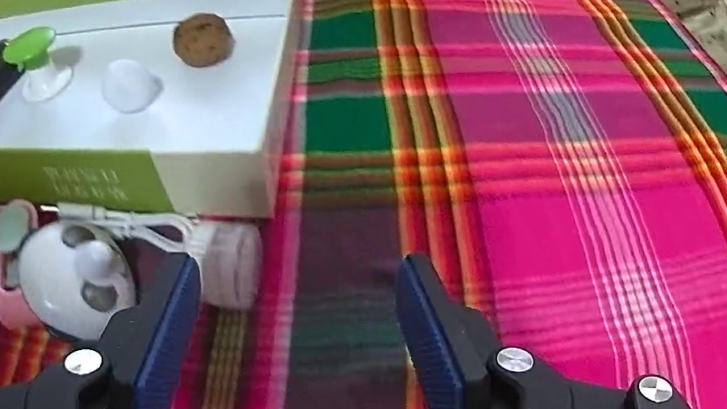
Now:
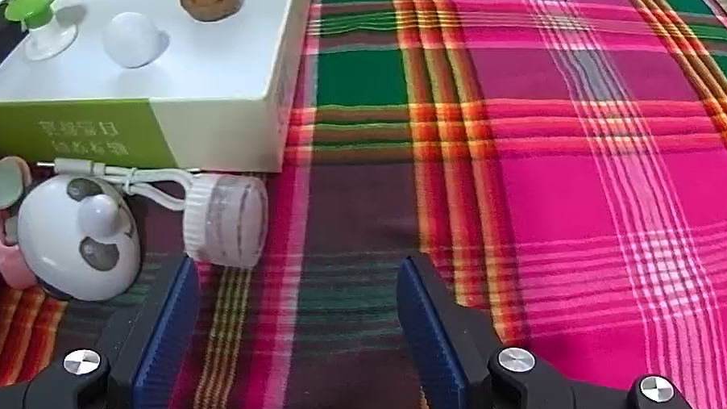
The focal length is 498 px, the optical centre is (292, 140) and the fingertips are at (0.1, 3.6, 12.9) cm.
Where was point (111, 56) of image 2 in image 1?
[108, 100]
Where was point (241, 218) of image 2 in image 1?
[237, 264]
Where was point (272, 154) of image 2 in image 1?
[265, 200]
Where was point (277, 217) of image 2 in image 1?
[270, 260]
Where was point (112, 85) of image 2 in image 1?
[109, 130]
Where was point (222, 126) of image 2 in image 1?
[217, 175]
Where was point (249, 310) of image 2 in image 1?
[246, 347]
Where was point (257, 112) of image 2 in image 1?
[250, 162]
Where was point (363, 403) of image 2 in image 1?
out of view
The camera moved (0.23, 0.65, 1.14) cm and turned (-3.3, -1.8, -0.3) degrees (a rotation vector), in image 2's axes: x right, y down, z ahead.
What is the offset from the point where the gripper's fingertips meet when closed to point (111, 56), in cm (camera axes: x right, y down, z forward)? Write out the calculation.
Same point in image 1: (108, 100)
Lens distortion: too large to triangulate
Depth by eye ≈ 21.6 cm
Right of the camera ≈ -8.3 cm
Down from the camera ≈ -3.9 cm
From the fingertips = (right, down, depth) - fingertips = (-8.3, -3.9, 21.6) - (0.1, 3.6, 12.9) = (-8.4, -7.5, 8.7) cm
Is that point where the fingertips would close? no
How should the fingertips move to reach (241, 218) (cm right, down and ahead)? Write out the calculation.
Same point in image 1: (237, 264)
Lens distortion: too large to triangulate
Depth by eye ≈ 13.3 cm
Right of the camera = (x - centre x) · depth / focal length = (241 - 292) · 13.3 / 498 = -1.4 cm
Down from the camera = (y - centre y) · depth / focal length = (218 - 140) · 13.3 / 498 = 2.1 cm
From the fingertips = (right, down, depth) - fingertips = (-1.4, 2.1, 13.3) - (0.1, 3.6, 12.9) = (-1.5, -1.5, 0.4) cm
Is that point where the fingertips would close? maybe
